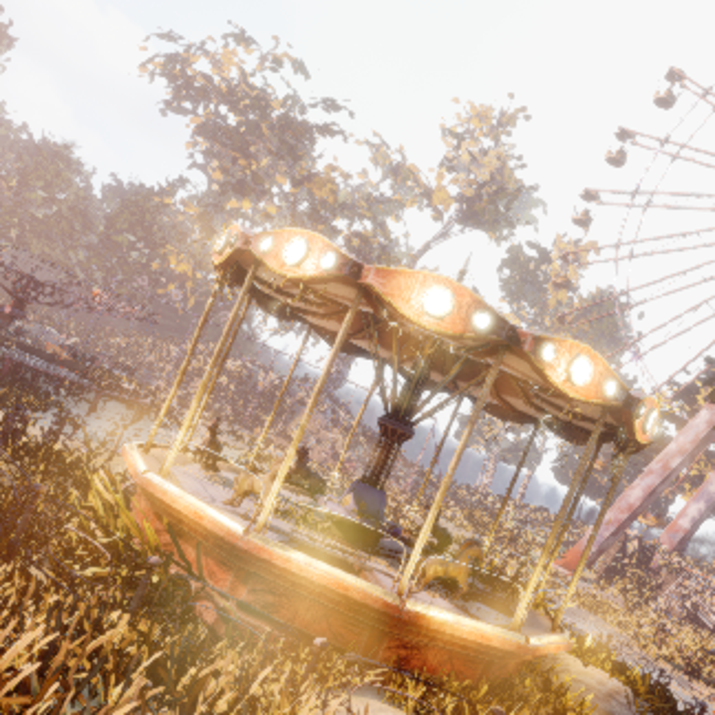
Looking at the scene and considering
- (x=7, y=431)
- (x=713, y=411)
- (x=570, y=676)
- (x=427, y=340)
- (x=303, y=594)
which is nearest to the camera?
(x=303, y=594)

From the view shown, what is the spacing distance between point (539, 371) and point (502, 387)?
466 centimetres

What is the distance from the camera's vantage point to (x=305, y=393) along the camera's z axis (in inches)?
2353

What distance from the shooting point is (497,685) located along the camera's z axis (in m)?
9.63

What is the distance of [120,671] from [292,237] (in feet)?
21.0

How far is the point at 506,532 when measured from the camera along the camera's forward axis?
42895 mm

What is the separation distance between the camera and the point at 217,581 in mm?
8874

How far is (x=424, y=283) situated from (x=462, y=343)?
1.37 m

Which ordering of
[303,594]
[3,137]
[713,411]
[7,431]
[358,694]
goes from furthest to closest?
[3,137] > [713,411] > [7,431] > [303,594] > [358,694]

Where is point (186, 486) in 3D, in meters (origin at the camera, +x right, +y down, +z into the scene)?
(-2.54, 1.98, 10.56)

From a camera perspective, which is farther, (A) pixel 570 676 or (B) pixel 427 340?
(B) pixel 427 340

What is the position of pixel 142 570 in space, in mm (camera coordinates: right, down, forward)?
(-2893, 2922, 9450)

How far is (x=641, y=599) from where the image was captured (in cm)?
3813

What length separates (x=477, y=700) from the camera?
8664 millimetres

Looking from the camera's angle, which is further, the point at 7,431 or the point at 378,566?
the point at 7,431

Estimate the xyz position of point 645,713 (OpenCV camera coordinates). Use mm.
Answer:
(4528, 5606, 10413)

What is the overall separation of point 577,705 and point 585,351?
212 inches

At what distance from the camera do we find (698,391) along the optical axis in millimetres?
54444

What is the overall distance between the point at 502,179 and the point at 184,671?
2423 inches

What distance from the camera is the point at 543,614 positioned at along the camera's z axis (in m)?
12.1

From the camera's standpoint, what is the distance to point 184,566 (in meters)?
9.25

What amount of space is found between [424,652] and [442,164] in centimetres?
6862

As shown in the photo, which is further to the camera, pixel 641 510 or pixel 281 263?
pixel 641 510
